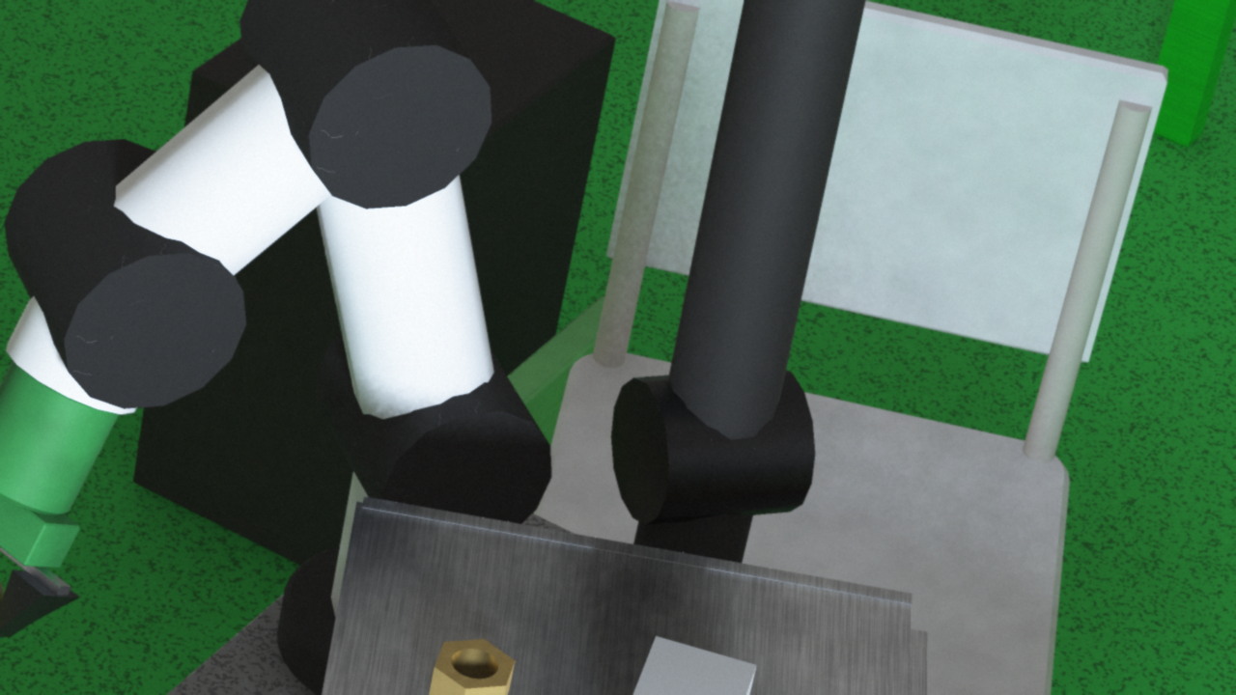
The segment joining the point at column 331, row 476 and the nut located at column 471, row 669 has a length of 7 ft.
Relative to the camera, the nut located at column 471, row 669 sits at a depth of 8 ft.
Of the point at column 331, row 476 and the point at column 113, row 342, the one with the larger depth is the point at column 331, row 476.
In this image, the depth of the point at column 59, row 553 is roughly 9 ft.
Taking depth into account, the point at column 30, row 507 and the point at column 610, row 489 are 4 ft apart.
